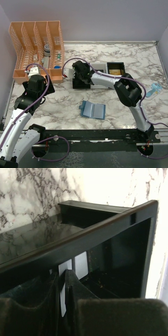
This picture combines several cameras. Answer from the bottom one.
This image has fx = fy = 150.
[INFO] more distant: the black tray at (x=78, y=240) or the spot at pixel (x=13, y=181): the spot at pixel (x=13, y=181)
[INFO] more distant: the spot at pixel (x=141, y=184) or the spot at pixel (x=45, y=219): the spot at pixel (x=141, y=184)
[INFO] more distant: the spot at pixel (x=58, y=284) or the spot at pixel (x=79, y=274): the spot at pixel (x=79, y=274)
[INFO] more distant: the spot at pixel (x=158, y=254) or the spot at pixel (x=59, y=202): the spot at pixel (x=158, y=254)
[INFO] the spot at pixel (x=141, y=184) ↔ the black tray at (x=78, y=240) distance: 207 mm
[INFO] spatial distance the spot at pixel (x=58, y=284) to the spot at pixel (x=45, y=219): 63 mm
[INFO] the spot at pixel (x=13, y=181) / the spot at pixel (x=59, y=202) distance: 46 mm
